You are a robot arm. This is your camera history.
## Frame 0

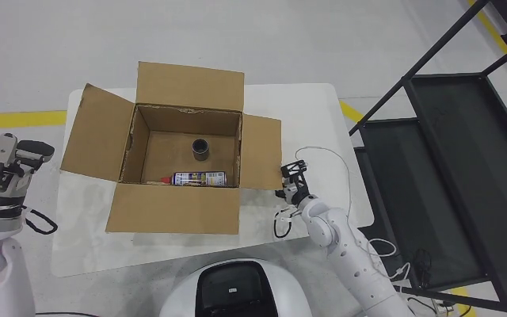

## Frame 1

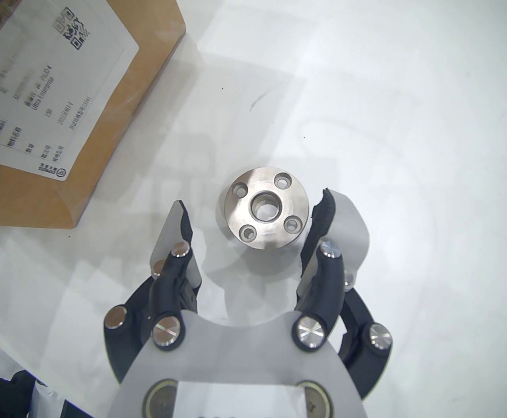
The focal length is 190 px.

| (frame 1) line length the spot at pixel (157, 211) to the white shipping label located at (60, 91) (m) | 0.105 |
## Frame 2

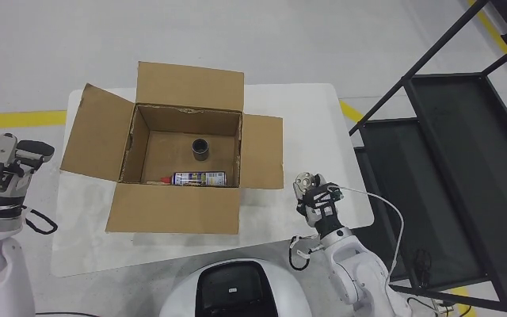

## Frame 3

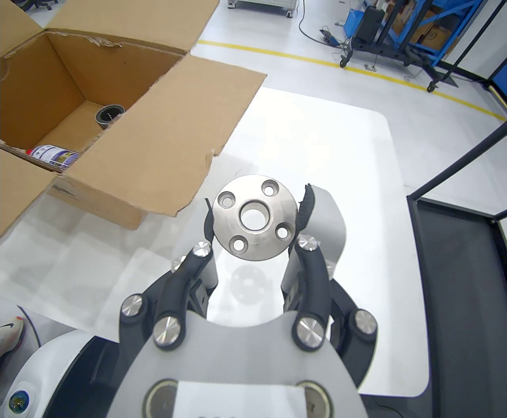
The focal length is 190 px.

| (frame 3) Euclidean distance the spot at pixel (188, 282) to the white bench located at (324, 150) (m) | 0.417 |
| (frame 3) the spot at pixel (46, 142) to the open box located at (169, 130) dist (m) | 0.368 |
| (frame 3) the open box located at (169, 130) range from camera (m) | 0.197 |
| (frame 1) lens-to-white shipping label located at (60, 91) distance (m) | 0.118 |
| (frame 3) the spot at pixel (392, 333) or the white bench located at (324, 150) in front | spot at pixel (392, 333) |
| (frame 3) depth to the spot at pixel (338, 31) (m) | 2.367 |
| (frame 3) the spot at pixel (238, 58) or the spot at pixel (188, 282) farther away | spot at pixel (238, 58) |
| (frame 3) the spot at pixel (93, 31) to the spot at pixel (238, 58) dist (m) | 1.906 |
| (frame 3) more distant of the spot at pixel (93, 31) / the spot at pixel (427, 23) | spot at pixel (427, 23) |
